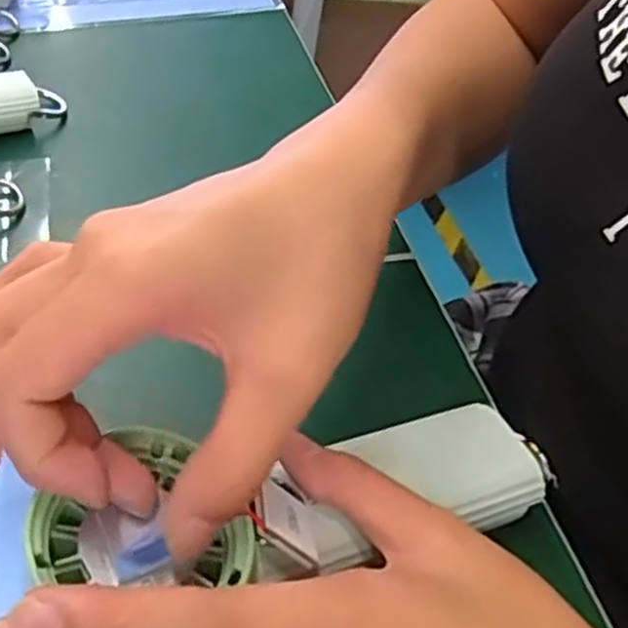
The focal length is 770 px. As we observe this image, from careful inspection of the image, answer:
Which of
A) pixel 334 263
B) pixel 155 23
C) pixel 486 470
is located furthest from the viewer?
pixel 155 23

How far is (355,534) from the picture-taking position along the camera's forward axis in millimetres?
258

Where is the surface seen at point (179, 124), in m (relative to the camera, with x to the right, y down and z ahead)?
(-0.092, -0.130, 0.504)

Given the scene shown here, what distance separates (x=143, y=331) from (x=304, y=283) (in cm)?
4.4

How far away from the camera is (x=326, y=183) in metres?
0.221

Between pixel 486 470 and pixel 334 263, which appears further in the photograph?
pixel 486 470

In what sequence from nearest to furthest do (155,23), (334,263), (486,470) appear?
(334,263)
(486,470)
(155,23)

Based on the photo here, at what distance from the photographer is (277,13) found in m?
0.549

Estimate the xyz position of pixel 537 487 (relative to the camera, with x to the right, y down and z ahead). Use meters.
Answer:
(0.074, 0.056, 0.296)

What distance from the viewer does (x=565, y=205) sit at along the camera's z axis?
257mm

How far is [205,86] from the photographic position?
518 millimetres

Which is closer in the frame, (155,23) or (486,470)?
(486,470)

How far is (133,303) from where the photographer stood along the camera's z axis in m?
0.186

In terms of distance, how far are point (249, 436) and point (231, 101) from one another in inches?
14.31

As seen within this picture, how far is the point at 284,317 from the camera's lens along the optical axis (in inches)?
7.89

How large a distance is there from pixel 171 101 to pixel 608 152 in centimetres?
34.4

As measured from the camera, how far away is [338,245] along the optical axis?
211 mm

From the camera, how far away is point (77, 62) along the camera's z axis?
1.617ft

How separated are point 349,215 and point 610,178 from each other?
0.076 meters

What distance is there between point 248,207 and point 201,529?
8.5 cm

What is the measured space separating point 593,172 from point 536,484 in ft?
0.375

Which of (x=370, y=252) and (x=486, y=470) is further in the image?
(x=486, y=470)

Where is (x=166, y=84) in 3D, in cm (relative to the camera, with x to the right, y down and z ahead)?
(-10.3, -16.0, 51.0)
